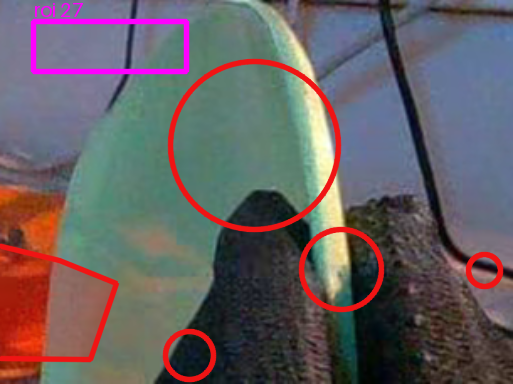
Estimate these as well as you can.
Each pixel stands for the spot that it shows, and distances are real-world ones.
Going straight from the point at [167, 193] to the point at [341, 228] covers 0.12 metres.
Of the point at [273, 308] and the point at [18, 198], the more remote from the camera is the point at [18, 198].
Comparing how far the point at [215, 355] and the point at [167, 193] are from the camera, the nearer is the point at [215, 355].
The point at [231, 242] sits 0.08 metres from the camera.
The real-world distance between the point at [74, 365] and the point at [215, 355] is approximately 0.17 metres.
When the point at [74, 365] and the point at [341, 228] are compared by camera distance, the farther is the point at [74, 365].
